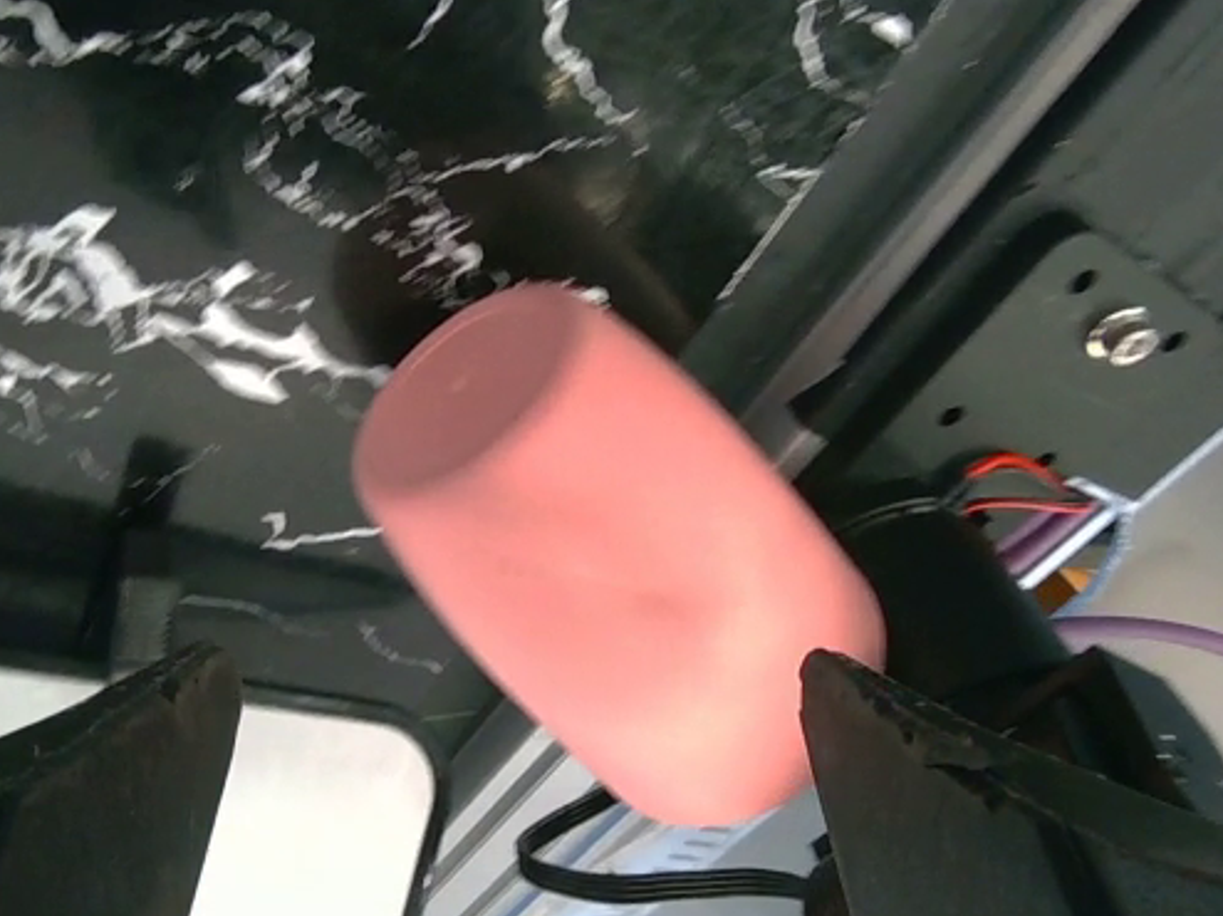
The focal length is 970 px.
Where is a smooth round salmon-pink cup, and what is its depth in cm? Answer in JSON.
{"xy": [573, 503], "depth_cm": 15.5}
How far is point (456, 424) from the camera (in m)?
0.161
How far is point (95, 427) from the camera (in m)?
0.196
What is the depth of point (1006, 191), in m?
0.204
